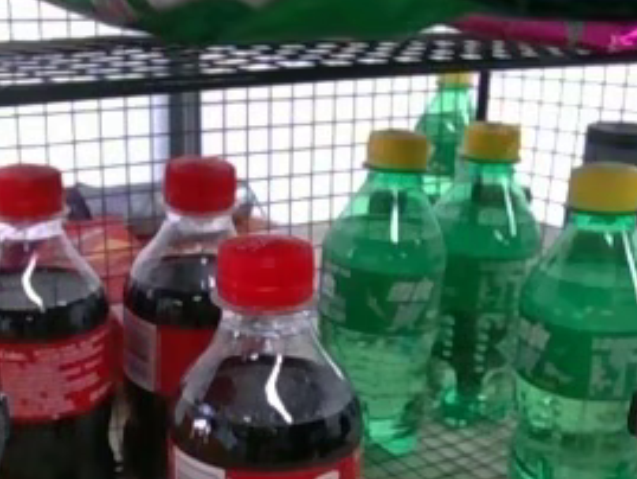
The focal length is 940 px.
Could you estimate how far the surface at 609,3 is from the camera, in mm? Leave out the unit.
207
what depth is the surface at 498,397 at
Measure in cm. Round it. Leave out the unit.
48
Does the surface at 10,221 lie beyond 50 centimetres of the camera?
Nope.
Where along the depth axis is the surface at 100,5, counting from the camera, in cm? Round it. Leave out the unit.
24
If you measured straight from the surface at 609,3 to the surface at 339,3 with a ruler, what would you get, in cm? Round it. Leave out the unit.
6
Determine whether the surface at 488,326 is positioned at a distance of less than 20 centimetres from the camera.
Nope.
